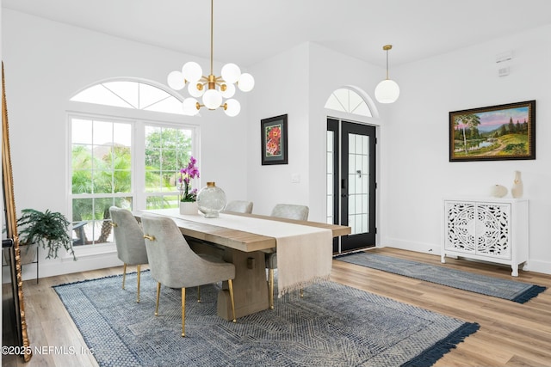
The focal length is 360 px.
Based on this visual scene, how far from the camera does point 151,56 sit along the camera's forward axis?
15.3 feet

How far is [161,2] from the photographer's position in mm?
3533

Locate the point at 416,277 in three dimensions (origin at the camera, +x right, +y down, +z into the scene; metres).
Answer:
(1.52, 1.01, 3.92)

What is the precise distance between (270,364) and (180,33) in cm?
375

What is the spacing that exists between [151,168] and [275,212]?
2039 mm

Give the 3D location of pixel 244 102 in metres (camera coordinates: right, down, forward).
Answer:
(-0.48, -1.24, 5.57)

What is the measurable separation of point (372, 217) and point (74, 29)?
4646mm

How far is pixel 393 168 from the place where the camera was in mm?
5625

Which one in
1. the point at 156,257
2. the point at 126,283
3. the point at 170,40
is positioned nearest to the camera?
the point at 156,257

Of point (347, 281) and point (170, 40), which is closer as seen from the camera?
point (347, 281)

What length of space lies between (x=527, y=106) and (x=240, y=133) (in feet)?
12.1

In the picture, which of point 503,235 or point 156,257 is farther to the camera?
point 503,235

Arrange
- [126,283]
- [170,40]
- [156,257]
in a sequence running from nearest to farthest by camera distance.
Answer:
[156,257], [126,283], [170,40]

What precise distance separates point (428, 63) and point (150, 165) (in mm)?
4107

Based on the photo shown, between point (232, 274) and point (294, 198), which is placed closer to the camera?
point (232, 274)

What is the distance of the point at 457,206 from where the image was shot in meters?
4.39

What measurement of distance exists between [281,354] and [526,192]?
3.64m

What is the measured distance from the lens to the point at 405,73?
544 centimetres

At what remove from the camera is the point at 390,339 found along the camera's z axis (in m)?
2.42

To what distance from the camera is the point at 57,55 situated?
157 inches

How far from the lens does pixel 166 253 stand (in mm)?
2379

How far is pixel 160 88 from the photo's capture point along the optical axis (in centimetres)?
486

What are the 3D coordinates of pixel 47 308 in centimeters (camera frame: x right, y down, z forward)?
(-186, 103, 296)
